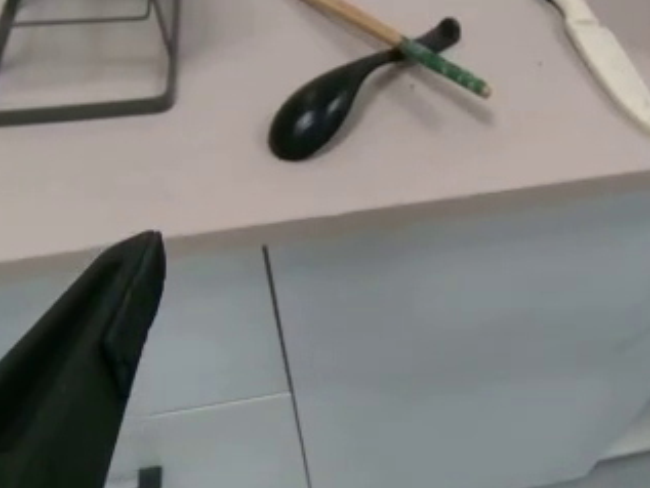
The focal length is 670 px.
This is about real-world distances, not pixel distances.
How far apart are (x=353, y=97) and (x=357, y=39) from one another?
90mm

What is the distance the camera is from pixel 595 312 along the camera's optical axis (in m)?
0.519

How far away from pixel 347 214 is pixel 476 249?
0.347 ft

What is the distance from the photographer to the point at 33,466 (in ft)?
0.256

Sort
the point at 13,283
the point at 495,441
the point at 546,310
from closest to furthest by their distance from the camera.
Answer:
1. the point at 13,283
2. the point at 546,310
3. the point at 495,441

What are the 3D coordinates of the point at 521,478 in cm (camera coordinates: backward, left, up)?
(-84.4, -25.8, -30.8)

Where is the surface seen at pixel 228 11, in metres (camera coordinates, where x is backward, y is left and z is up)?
(-0.490, 0.067, 0.163)

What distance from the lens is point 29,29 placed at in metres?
0.481

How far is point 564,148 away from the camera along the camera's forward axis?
381mm

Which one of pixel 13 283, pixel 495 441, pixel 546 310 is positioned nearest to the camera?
pixel 13 283

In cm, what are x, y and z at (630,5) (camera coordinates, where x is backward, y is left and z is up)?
(-48.1, -22.2, 17.3)

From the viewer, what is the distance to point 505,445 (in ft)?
2.388

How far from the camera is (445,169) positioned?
37.4 cm

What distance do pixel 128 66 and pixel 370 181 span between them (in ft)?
0.610

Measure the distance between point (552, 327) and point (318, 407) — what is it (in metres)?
0.205

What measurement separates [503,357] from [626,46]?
0.258m

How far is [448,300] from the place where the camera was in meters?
0.462

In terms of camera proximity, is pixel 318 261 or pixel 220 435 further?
pixel 220 435

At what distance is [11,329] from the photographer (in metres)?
0.423

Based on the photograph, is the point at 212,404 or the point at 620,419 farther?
the point at 620,419

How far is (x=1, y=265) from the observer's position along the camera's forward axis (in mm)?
349

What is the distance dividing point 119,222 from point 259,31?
18.5 centimetres

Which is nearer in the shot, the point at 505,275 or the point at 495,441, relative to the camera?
the point at 505,275
